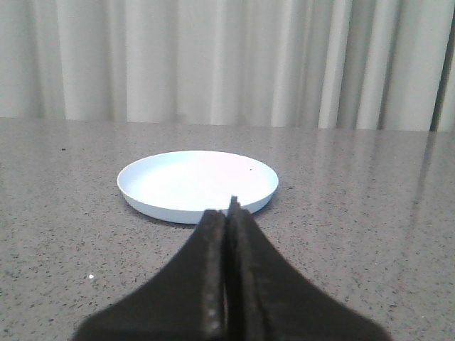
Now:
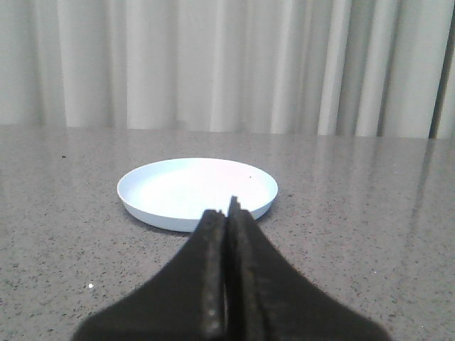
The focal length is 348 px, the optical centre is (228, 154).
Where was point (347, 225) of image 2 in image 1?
[347, 217]
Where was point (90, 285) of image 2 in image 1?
[91, 276]
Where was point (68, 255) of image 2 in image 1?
[68, 246]
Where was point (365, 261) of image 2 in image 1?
[366, 252]
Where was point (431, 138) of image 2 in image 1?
[432, 131]
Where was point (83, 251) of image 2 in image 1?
[83, 243]
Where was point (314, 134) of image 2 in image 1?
[315, 127]
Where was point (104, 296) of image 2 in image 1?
[105, 287]
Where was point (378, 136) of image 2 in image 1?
[379, 129]
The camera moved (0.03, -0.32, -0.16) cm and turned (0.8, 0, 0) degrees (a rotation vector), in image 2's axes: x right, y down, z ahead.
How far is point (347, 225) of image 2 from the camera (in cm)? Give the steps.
Same point in image 1: (347, 217)
Lens distortion: small
Without the rotation = (347, 217) rotated by (-0.8, 0, 0) degrees = (347, 222)
Shift in y = 222 - 225 = -3 px, too small to triangulate
Depth ≈ 36.7 cm
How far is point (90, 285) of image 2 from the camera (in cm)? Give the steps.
Same point in image 1: (91, 276)
Lens distortion: small
Without the rotation = (91, 276) rotated by (-0.8, 0, 0) degrees = (90, 281)
Shift in y = 281 - 285 = -4 px, too small to triangulate
Depth ≈ 26.3 cm
